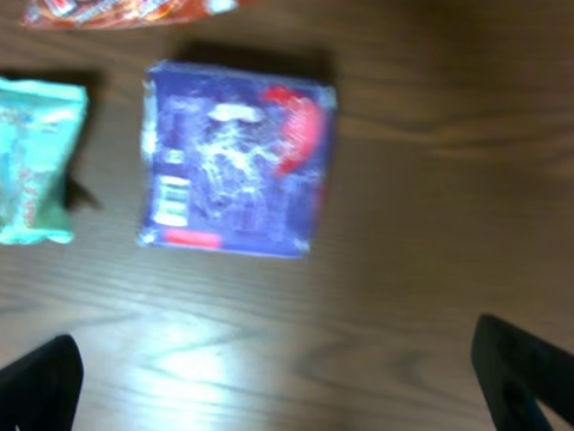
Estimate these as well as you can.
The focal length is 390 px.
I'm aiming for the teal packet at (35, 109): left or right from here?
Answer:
left
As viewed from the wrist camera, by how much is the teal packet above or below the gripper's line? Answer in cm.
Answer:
up 2.5 cm
